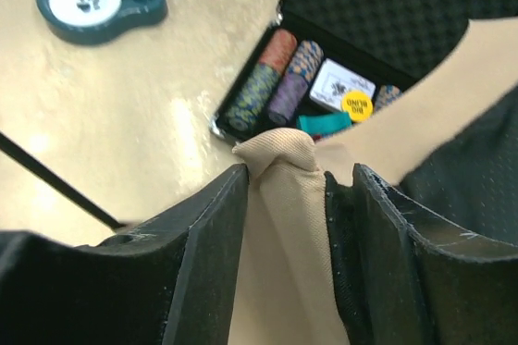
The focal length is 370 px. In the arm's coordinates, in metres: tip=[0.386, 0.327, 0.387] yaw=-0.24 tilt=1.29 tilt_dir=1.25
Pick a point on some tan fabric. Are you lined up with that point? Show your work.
Tan fabric: pixel (294, 250)
Going straight down, the gripper lands at: (299, 172)
Error right in the image ≈ -0.001 m
Error up in the image ≈ -0.030 m
Image right, in the arm's axes = (cos(yaw), sin(yaw)) = (cos(-0.24), sin(-0.24)) = (0.971, -0.238)
Image up, in the arm's axes = (-sin(yaw), cos(yaw)) = (0.238, 0.971)
Move = error right × image right + error up × image up = -0.001 × (0.971, -0.238) + (-0.030) × (0.238, 0.971) = (-0.008, -0.029) m
New position = tip + move = (0.386, 0.327) + (-0.008, -0.029) = (0.378, 0.298) m
Length of the move = √((-0.008)² + (-0.029)²) = 0.030 m
Lined up (within 0.02 m)? 0.030 ≥ 0.02, so no
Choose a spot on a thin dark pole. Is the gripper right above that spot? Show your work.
Thin dark pole: pixel (58, 183)
Going straight down, the gripper lands at: (299, 172)
Error right in the image ≈ -0.214 m
Error up in the image ≈ 0.070 m, after correcting for the viewing angle (in raw pixels, the point is below the landing spot)
Image right, in the arm's axes = (cos(yaw), sin(yaw)) = (cos(-0.24), sin(-0.24)) = (0.971, -0.238)
Image up, in the arm's axes = (-sin(yaw), cos(yaw)) = (0.238, 0.971)
Move = error right × image right + error up × image up = -0.214 × (0.971, -0.238) + 0.070 × (0.238, 0.971) = (-0.191, 0.119) m
New position = tip + move = (0.386, 0.327) + (-0.191, 0.119) = (0.195, 0.446) m
Length of the move = √((-0.191)² + 0.119²) = 0.225 m
Lined up (within 0.02 m)? 0.225 ≥ 0.02, so no
